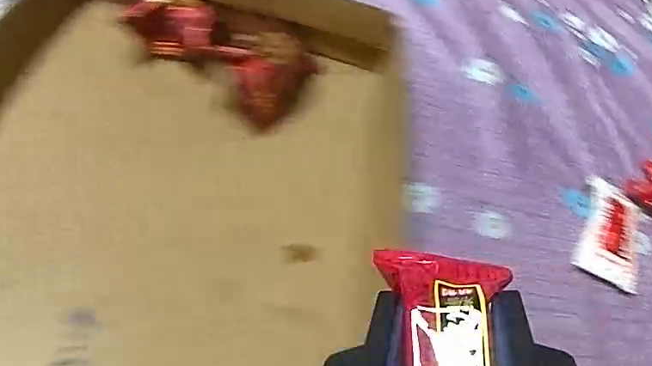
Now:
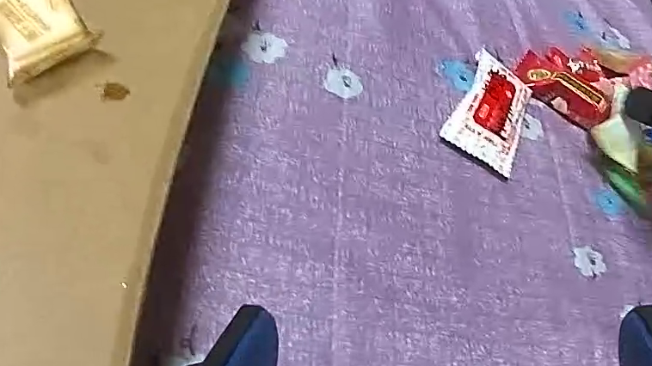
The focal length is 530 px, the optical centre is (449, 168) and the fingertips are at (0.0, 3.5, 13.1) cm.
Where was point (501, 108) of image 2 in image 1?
[617, 231]
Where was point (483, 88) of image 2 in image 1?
[603, 215]
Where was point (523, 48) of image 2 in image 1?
[626, 166]
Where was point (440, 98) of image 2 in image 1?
[568, 227]
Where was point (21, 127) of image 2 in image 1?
[214, 294]
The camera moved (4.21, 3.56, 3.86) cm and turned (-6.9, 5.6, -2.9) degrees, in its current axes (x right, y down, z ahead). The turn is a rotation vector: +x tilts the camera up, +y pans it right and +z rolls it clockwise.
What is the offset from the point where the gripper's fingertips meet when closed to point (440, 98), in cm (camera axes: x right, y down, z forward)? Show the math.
Match in image 1: (568, 227)
Lens distortion: small
With the camera's turn undone = (568, 227) rotated by (6.9, -5.6, 2.9) degrees = (513, 167)
Parallax in x = 513 - 440 = 73 px
Pixels from centre = 513 - 449 = 64 px
Depth = (focal length * move right - pixels from centre * move ahead) / parallax = (530 * 4.21 - 64 * 3.86) / 73 = (2231.3 - 247.04) / 73 = 1984.26 / 73 = 27.2 cm
Right of the camera = (x - centre x) * depth / focal length = (440 - 449) * 27.2 / 530 = -0.5 cm
Down from the camera = (y - centre y) * depth / focal length = (98 - 168) * 27.2 / 530 = -3.6 cm
From the fingertips = (right, down, depth) - fingertips = (-0.5, -3.6, 27.2) - (0.0, 3.5, 13.1) = (-0.5, -7.1, 14.1) cm
Between the fingers? no
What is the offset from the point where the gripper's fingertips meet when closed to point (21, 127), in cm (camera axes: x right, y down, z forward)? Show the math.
Match in image 1: (214, 294)
Lens distortion: too large to triangulate
Depth by eye ~ 14.2 cm
Right of the camera ~ -15.2 cm
Down from the camera ~ -1.5 cm
From the fingertips = (right, down, depth) - fingertips = (-15.2, -1.5, 14.2) - (0.0, 3.5, 13.1) = (-15.2, -5.0, 1.1) cm
Between the fingers? no
